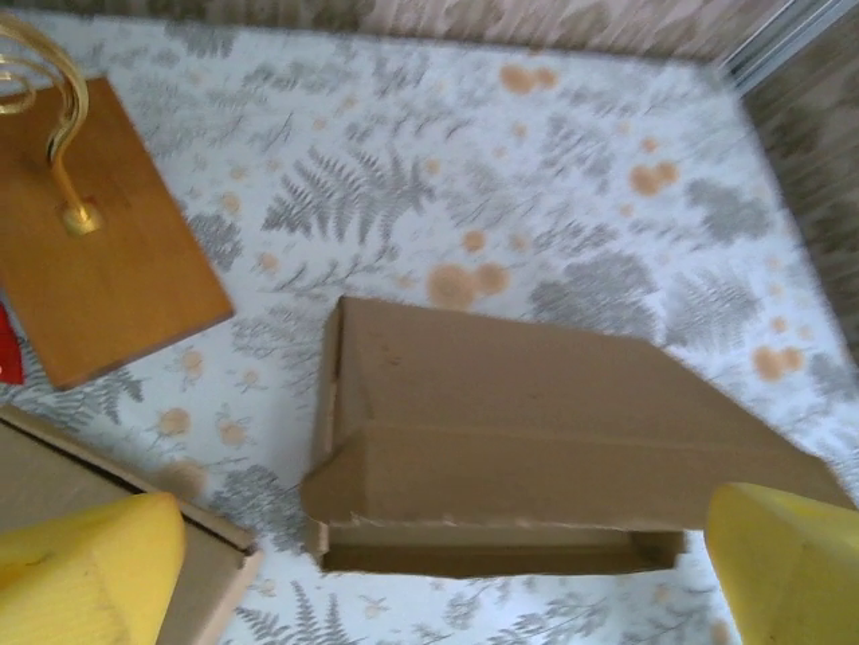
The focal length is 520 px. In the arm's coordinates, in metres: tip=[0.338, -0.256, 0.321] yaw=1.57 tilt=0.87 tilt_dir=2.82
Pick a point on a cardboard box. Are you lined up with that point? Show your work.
Cardboard box: at (487, 446)
Where the gripper would land, going straight down: (334, 519)
Gap right in the picture ≈ 0.065 m
Gap up in the picture ≈ 0.030 m
Picture right, in the arm's axes = (cos(yaw), sin(yaw)) = (cos(1.57), sin(1.57)) = (0.001, 1.000)
Picture up, in the arm's axes = (-sin(yaw), cos(yaw)) = (-1.000, 0.001)
Move = gap right × picture right + gap up × picture up = 0.065 × (0.001, 1.000) + 0.030 × (-1.000, 0.001) = (-0.030, 0.065) m
Target = tip + move = (0.338, -0.256) + (-0.030, 0.065) = (0.308, -0.191) m
Distance to move = √((-0.030)² + 0.065²) = 0.072 m
Lined up (within 0.02 m)? 0.072 ≥ 0.02, so no
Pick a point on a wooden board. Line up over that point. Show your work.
Wooden board: at (99, 298)
Where the gripper would land, going straight down: (334, 519)
Gap right in the picture ≈ -0.138 m
Gap up in the picture ≈ 0.140 m
Picture right, in the arm's axes = (cos(yaw), sin(yaw)) = (cos(1.57), sin(1.57)) = (0.001, 1.000)
Picture up, in the arm's axes = (-sin(yaw), cos(yaw)) = (-1.000, 0.001)
Move = gap right × picture right + gap up × picture up = -0.138 × (0.001, 1.000) + 0.140 × (-1.000, 0.001) = (-0.140, -0.138) m
Target = tip + move = (0.338, -0.256) + (-0.140, -0.138) = (0.198, -0.394) m
Distance to move = √((-0.140)² + (-0.138)²) = 0.197 m
Lined up to begin with (within 0.02 m)? 0.197 ≥ 0.02, so no
